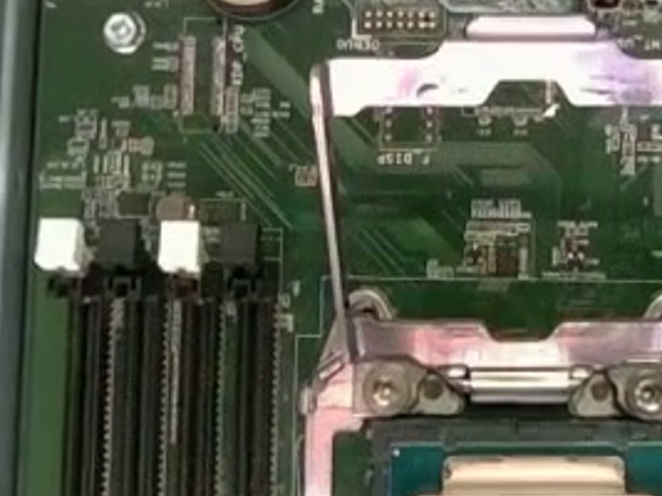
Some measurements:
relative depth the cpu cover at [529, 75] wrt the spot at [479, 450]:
-2.4cm
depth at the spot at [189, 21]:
18.8cm
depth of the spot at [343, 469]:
18.0cm
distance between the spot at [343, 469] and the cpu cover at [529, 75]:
8.2cm
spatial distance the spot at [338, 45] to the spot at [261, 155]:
2.5cm
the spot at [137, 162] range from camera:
18.9cm
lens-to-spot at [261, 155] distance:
18.5cm
